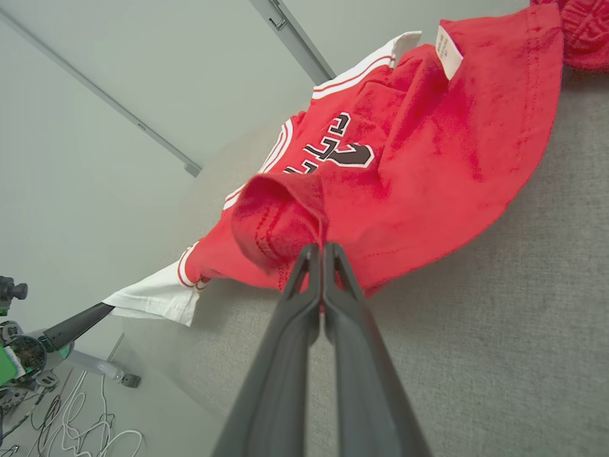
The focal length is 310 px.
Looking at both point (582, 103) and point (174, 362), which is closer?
point (582, 103)

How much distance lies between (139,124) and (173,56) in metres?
0.497

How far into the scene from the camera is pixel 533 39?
17.5 cm

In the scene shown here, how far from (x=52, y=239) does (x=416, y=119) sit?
1.442 meters

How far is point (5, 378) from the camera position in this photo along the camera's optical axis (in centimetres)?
28.7

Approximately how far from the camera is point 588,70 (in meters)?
0.177

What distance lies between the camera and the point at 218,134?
4.133ft

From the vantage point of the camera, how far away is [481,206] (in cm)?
16.4

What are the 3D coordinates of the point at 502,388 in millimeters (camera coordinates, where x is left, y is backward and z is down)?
(-93, -142, 75)

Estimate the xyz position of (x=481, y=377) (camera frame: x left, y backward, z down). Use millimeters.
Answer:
(-87, -150, 73)

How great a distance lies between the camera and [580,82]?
0.179m

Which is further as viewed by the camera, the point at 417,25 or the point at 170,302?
the point at 417,25

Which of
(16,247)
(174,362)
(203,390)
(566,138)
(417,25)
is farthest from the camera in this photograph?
(16,247)

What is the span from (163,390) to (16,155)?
3.238ft

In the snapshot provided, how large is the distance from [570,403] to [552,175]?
112 mm

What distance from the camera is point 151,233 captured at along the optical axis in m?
1.405

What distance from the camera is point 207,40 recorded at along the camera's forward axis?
876 millimetres

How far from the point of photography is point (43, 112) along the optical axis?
1.150m

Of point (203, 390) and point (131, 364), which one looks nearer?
point (203, 390)

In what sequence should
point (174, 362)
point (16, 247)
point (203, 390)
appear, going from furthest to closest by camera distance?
point (16, 247), point (174, 362), point (203, 390)

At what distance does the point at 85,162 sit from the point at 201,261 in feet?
4.152

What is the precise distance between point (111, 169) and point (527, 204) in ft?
4.848

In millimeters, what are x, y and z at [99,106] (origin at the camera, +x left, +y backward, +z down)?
(826, -1259, -490)
